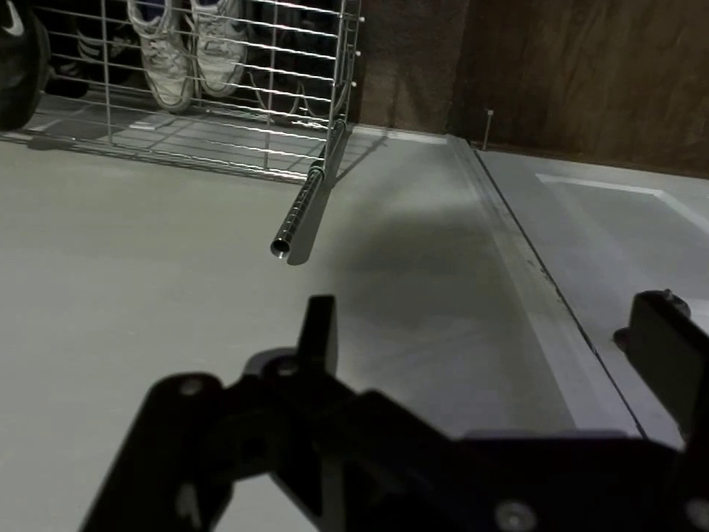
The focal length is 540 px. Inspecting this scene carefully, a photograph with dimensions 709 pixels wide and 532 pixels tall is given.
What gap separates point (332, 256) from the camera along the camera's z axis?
0.690 m

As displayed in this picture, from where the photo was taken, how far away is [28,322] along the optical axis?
490mm

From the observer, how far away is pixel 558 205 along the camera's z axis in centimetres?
102.8

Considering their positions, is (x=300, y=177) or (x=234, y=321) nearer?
(x=234, y=321)

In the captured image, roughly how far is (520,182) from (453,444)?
3.793ft

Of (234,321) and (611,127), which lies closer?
(234,321)

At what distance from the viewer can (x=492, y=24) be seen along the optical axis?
1362 millimetres

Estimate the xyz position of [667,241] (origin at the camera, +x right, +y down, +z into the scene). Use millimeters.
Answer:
(542, -42, 910)

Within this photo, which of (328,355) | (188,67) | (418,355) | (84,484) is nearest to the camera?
(328,355)

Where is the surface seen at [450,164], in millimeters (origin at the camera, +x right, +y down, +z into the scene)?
(221, -234, 1236)

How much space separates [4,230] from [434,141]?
3.414 ft

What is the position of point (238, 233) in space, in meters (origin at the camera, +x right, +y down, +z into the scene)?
(-0.151, -0.042, 0.723)

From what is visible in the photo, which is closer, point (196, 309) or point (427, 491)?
point (427, 491)

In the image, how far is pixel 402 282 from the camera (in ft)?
2.098

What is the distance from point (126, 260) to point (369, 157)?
27.18 inches

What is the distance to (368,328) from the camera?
537mm

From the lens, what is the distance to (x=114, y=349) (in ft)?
1.536

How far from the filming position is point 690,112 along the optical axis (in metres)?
1.446

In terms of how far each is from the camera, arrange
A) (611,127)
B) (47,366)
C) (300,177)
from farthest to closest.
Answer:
1. (611,127)
2. (300,177)
3. (47,366)

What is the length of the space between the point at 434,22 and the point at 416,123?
10.05 inches

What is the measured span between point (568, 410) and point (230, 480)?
38.8 cm

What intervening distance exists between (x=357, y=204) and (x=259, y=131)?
0.391 metres

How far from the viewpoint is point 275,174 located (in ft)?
3.121
